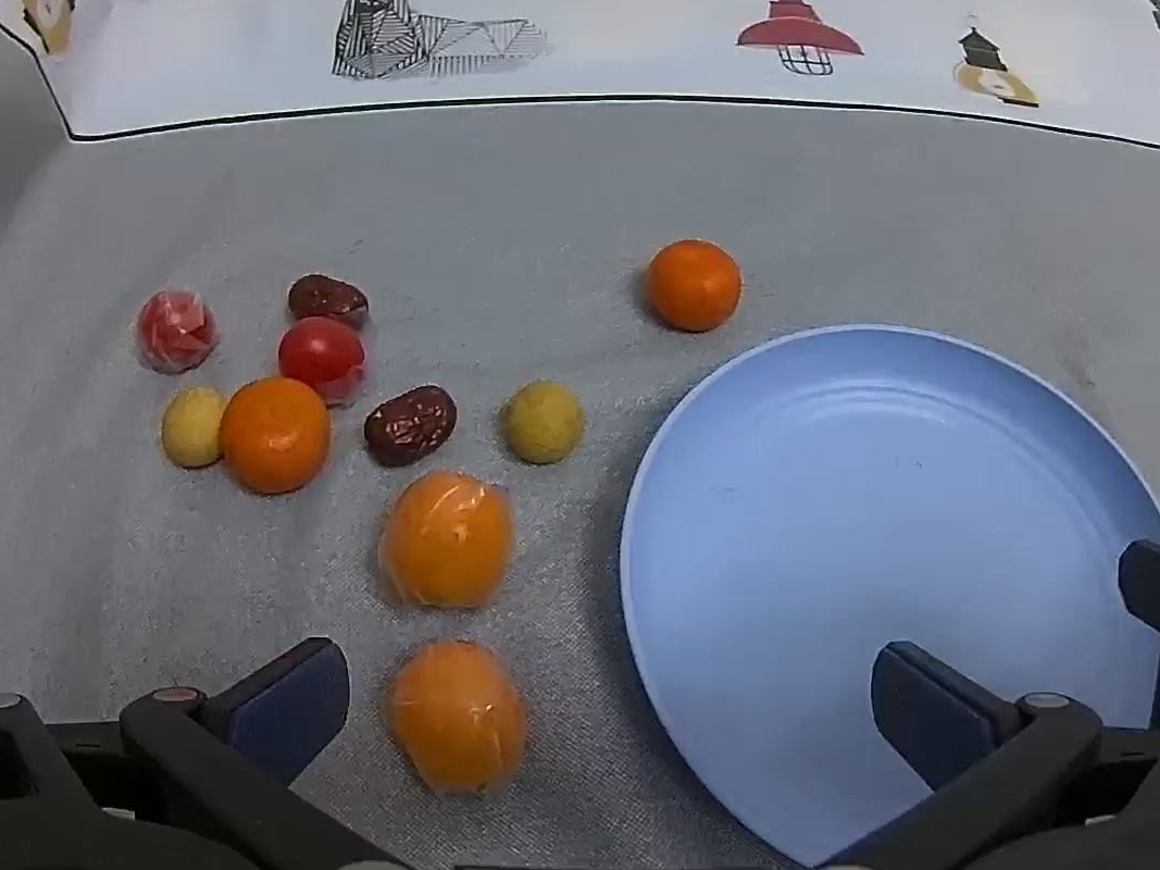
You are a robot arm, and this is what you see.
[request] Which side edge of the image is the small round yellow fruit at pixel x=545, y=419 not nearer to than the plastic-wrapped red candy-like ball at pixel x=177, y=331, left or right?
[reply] Left.
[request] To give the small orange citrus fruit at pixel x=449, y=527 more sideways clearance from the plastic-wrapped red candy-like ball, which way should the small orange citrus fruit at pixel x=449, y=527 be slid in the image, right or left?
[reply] Right.
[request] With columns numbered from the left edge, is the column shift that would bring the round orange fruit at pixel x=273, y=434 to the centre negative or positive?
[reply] Positive.
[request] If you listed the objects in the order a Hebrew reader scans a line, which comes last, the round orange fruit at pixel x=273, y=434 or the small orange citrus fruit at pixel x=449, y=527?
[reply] The round orange fruit.
